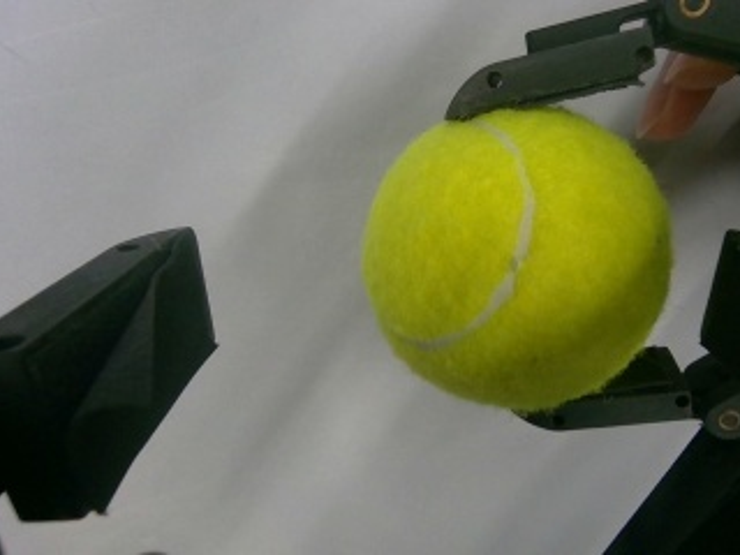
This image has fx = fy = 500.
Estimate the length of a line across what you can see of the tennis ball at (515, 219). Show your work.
Actual size ~ 6.1 cm
Edges: (515, 112), (515, 408)
Size in the image = 408 - 112 = 296 px
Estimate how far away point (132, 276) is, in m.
0.068
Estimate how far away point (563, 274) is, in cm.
9.1
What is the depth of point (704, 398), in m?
0.121
